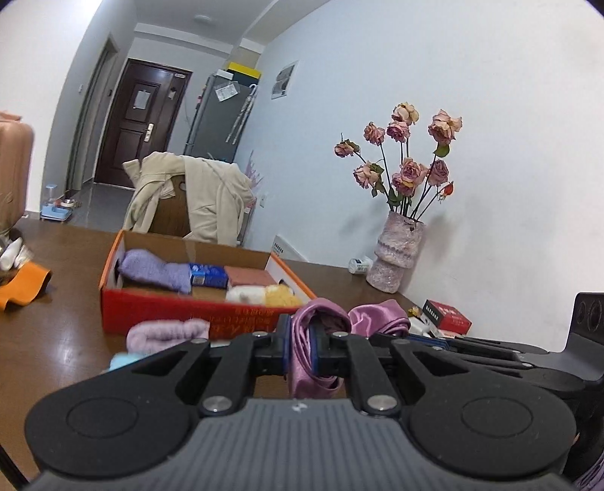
What's the camera depth reading for point (x=379, y=439)?
4.5 cm
Measure how far point (x=430, y=83) and point (x=150, y=82) are from each other.
445.7 cm
Find an open red cardboard box and give the pixel.
(x=189, y=314)
what's the real distance the red carton @ (x=447, y=315) to point (x=232, y=148)
291.8 cm
